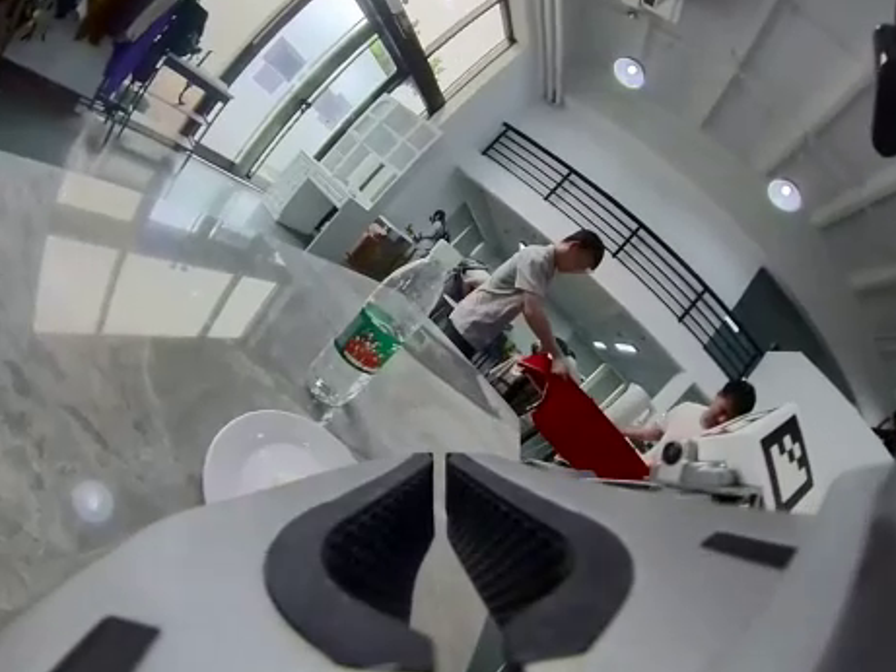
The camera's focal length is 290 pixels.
Is the bottle near (399,305) more than 3 centimetres in width? Return JSON. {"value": true}
Tell me: the bottle near (399,305) or the plate, which is nearer the camera? Return JSON. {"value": "plate"}
